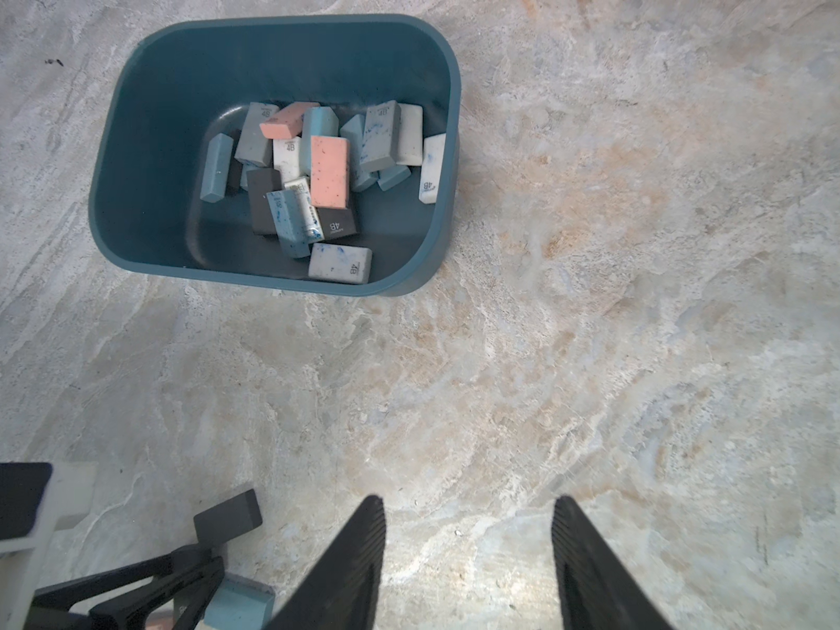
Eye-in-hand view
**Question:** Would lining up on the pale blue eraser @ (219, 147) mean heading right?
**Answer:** No.

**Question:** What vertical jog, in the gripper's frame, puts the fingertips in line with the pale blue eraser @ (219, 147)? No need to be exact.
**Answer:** The up/down offset of the pale blue eraser @ (219, 147) from the tool axis, in gripper coordinates, is 7 centimeters up.

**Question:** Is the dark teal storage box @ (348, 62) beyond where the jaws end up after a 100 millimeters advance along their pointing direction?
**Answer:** Yes.

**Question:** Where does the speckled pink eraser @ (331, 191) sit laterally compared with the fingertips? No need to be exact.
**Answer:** Just about 10 centimeters to the left.

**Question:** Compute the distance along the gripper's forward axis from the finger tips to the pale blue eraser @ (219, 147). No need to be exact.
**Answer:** That'd be 22 centimeters.

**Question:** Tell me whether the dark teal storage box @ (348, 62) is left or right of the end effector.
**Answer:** Left!

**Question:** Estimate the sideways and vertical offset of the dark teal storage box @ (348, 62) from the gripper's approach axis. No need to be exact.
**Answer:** The gripper should go 9 centimeters to the left and 12 centimeters up.

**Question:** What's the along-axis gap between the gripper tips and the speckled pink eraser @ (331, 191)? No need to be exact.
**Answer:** Around 19 centimeters to go.

